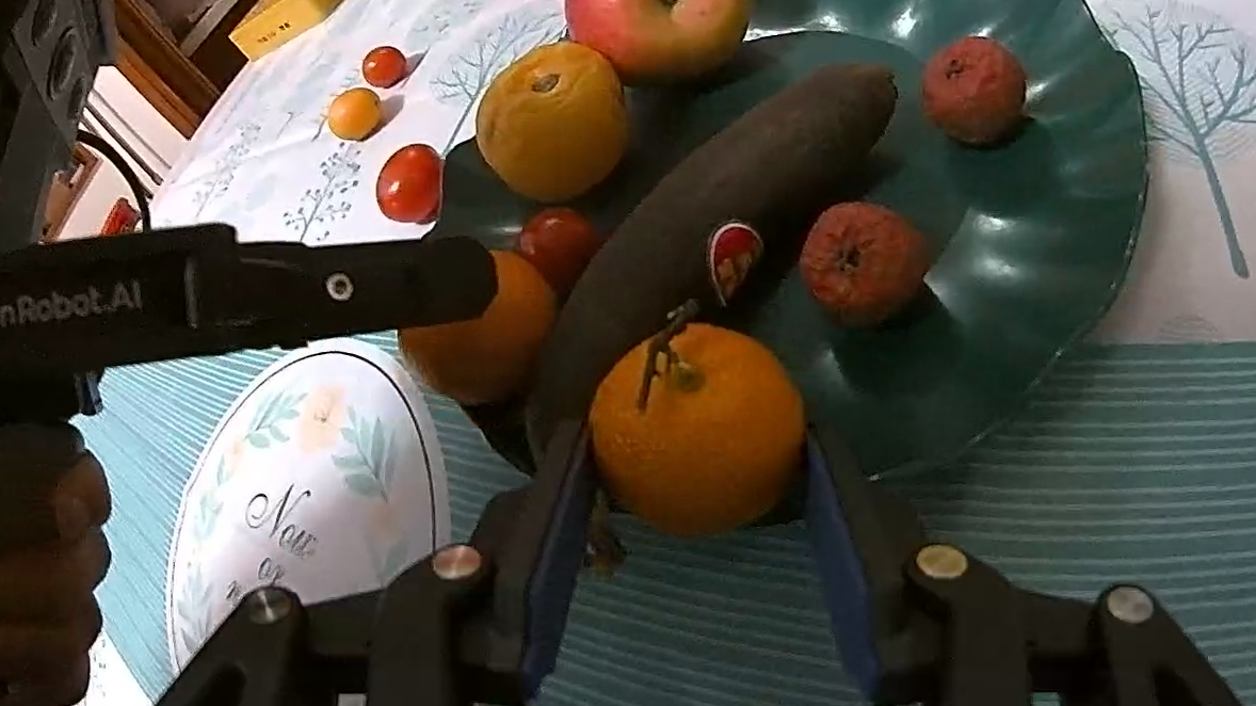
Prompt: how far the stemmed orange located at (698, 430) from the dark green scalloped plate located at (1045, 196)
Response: 11.5 centimetres

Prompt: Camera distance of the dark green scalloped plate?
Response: 15.5 centimetres

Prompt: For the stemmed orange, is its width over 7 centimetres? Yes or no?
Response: no

